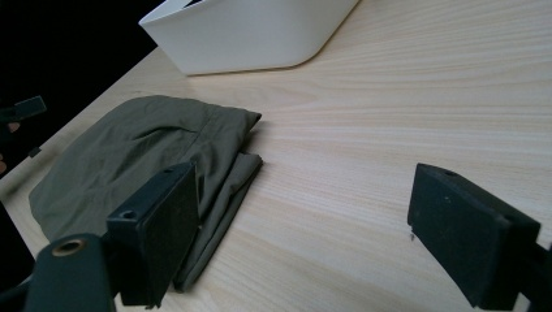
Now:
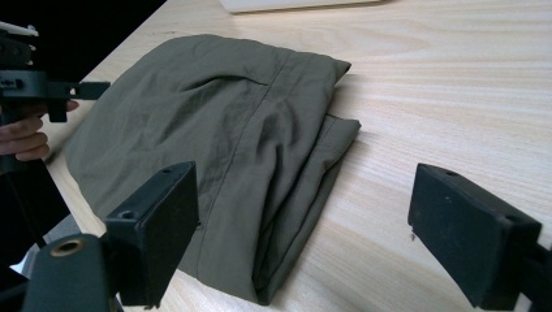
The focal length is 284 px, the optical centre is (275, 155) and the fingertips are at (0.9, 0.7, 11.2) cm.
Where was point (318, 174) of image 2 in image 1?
[226, 195]
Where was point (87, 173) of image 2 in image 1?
[50, 212]
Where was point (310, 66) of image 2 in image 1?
[229, 117]
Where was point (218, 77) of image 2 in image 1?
[160, 128]
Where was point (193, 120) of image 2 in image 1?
[139, 161]
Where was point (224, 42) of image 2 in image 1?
[170, 101]
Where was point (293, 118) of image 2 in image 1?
[213, 156]
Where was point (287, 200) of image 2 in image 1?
[207, 215]
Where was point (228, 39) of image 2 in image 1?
[173, 99]
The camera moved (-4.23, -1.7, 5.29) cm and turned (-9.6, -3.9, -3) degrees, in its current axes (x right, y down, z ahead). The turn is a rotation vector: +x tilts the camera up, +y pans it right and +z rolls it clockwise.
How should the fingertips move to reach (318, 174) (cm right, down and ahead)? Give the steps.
Same point in image 1: (226, 195)
Lens distortion: small
With the camera's turn undone = (226, 195) rotated by (9.6, 3.9, 3) degrees = (245, 145)
Parallax in x = 245 - 318 = -73 px
Pixels from centre = 245 - 275 = -30 px
Depth = (focal length * move right - pixels from centre * move ahead) / parallax = (284 * (-4.23) - (-30) * 5.29) / (-73) = (-1201.32 - (-158.7)) / (-73) = -1042.62 / (-73) = 14.3 cm
Right of the camera = (x - centre x) * depth / focal length = (318 - 275) * 14.3 / 284 = 2.2 cm
Down from the camera = (y - centre y) * depth / focal length = (174 - 155) * 14.3 / 284 = 1.0 cm
From the fingertips = (right, down, depth) - fingertips = (2.2, 1.0, 14.3) - (0.9, 0.7, 11.2) = (1.3, 0.3, 3.1) cm
Would closing now pinch that exact spot? no
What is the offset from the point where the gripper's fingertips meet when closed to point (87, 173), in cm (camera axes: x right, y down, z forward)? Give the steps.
Same point in image 1: (50, 212)
Lens distortion: small
With the camera's turn undone = (50, 212) rotated by (9.6, 3.9, 3) degrees = (82, 152)
Parallax in y = 152 - 173 = -21 px
Pixels from centre = 152 - 155 = -3 px
Depth = (focal length * move down - pixels from centre * move ahead) / parallax = (284 * (-1.7) - (-3) * 5.29) / (-21) = (-482.8 - (-15.87)) / (-21) = -466.93 / (-21) = 22.2 cm
Right of the camera = (x - centre x) * depth / focal length = (87 - 275) * 22.2 / 284 = -14.7 cm
Down from the camera = (y - centre y) * depth / focal length = (173 - 155) * 22.2 / 284 = 1.4 cm
From the fingertips = (right, down, depth) - fingertips = (-14.7, 1.4, 22.2) - (0.9, 0.7, 11.2) = (-15.6, 0.7, 11.0) cm
Would closing now pinch that exact spot? no
